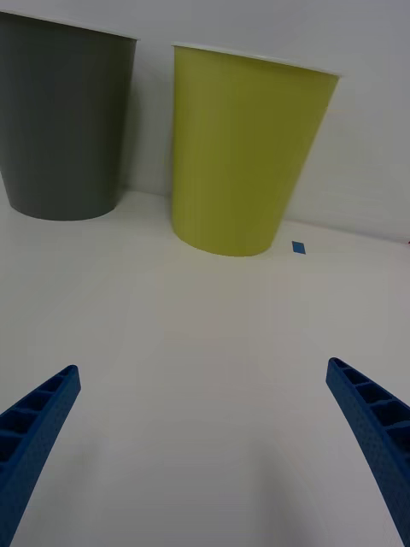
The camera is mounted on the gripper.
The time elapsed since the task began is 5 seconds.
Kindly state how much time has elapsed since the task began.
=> 5 seconds
From where this photo was taken, how far away is pixel column 247, row 179?
=> Approx. 396 millimeters
Depth ordering question: pixel column 184, row 255 in front of pixel column 346, row 501 relative to the camera?
=> No
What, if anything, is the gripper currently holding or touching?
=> The gripper does not appear to be holding or touching anything.
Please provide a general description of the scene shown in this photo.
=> Two tapered containers, one dark gray and one yellow-green, stand side by side on a white surface in front of a pale wall. A small blue square lies on the surface near the yellow-green container. Two blue gripper fingers extend into view from the lower left and lower right.
Is the gray bin at column 64, row 120 nearer to the camera than pixel column 46, row 331, or the other way round?
=> Pixel column 46, row 331
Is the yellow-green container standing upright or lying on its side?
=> The yellow-green container is standing upright.
What's the distance to the light green bin at column 243, row 149 from the camera position?
=> Approx. 375 millimeters
